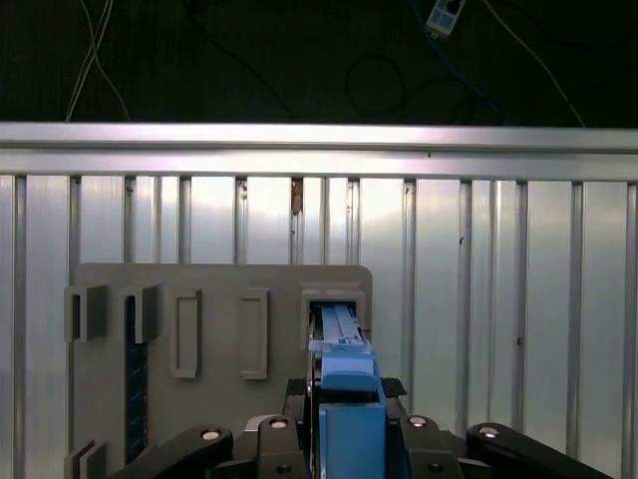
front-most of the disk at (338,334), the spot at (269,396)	The disk at (338,334).
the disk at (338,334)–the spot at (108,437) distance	21.2 cm.
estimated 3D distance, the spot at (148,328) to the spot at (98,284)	5.1 cm.
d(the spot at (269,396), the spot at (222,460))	17.8 cm.
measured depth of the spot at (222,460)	10.0 cm.
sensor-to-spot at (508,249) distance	28.1 cm.
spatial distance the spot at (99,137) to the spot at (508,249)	30.3 cm.
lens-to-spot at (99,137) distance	28.1 cm.
